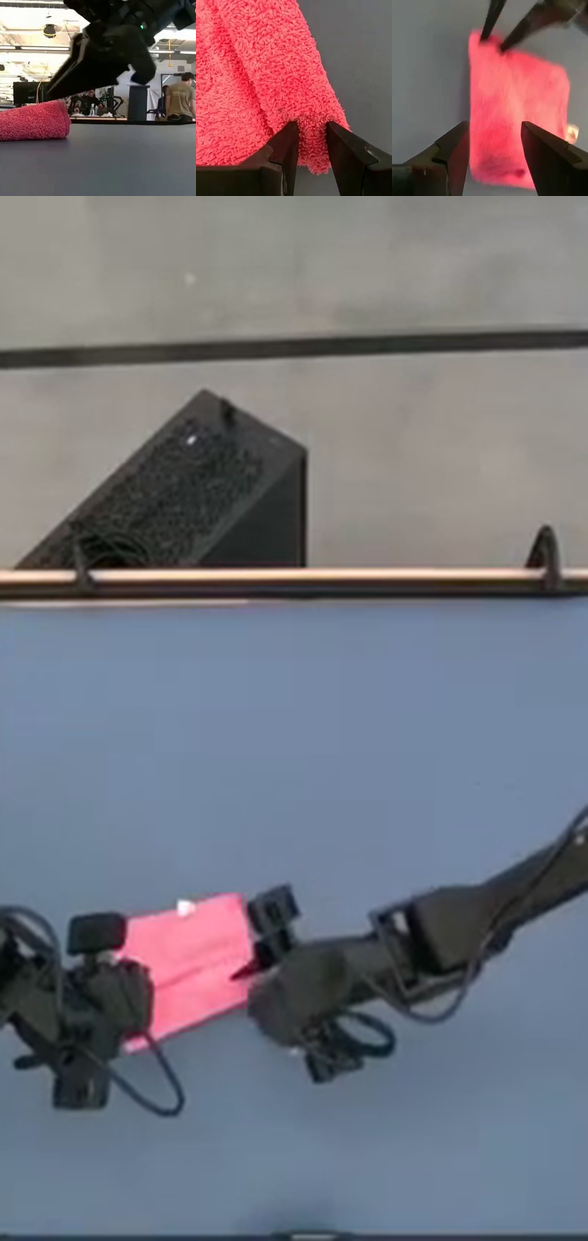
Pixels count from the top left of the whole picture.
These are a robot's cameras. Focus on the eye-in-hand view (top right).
**Which is nearer to us in this shot, the spot at (471, 185) or the spot at (464, 153)?**
spot at (464, 153)

**Length of the straight line joining the spot at (553, 18) and the spot at (471, 185), in mm? Roughly is fine. Leave out the unit.**
169

**Report the depth value at the spot at (528, 30). Measure in mm. Roughly is fine. Leave out the unit.**
183

